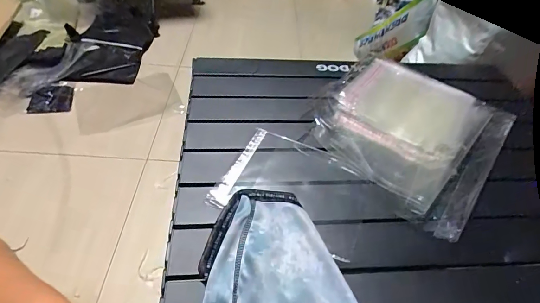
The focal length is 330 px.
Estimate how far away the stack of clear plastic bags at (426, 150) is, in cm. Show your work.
Opposite edges: (315, 102), (486, 182)
True size ≈ 28.4 cm
Size in pixels = √((486 - 315)² + (182 - 102)²) = 189 px
Depth = focal length × true size / size in pixels = 330 × 28.4 / 189 = 49.6 cm
